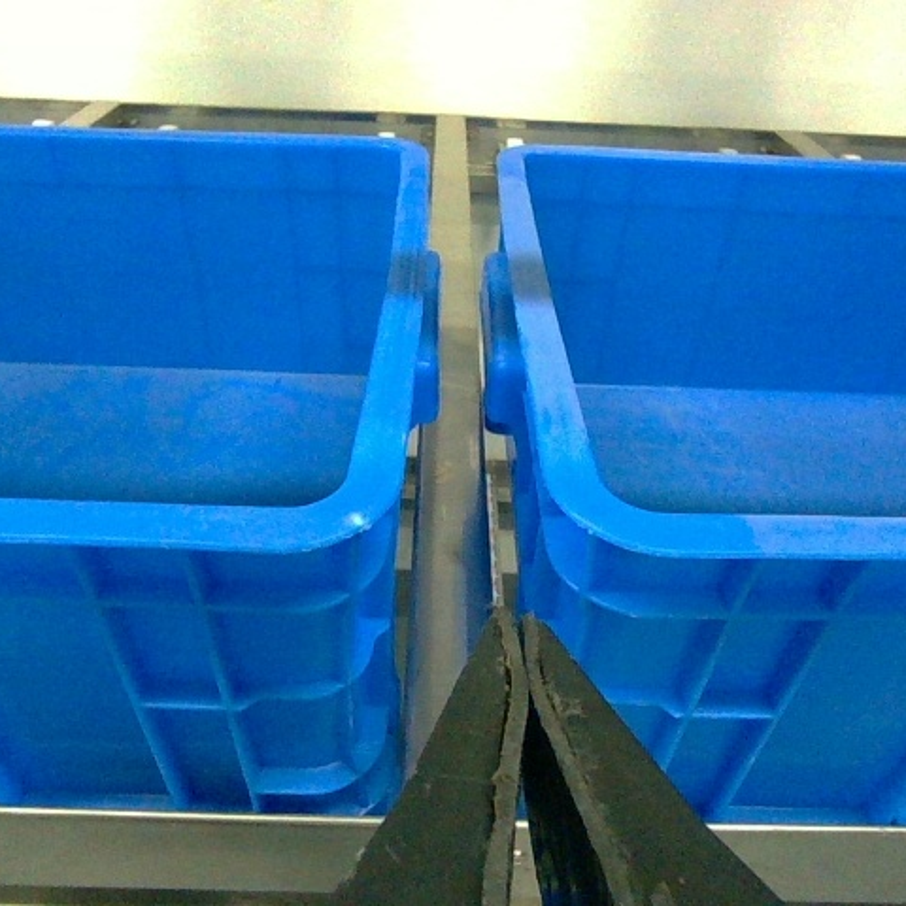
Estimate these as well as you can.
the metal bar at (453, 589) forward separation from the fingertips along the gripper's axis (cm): 21.3
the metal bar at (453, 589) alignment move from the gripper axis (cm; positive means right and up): (-0.6, -16.2)
